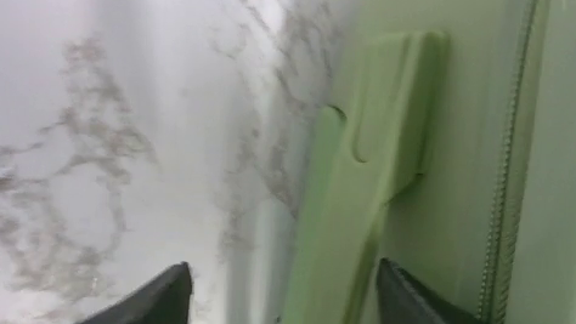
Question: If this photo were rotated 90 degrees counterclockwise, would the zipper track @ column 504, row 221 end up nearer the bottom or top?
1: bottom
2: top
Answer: 2

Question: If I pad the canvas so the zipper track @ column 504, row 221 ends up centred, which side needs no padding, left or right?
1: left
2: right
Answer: 1

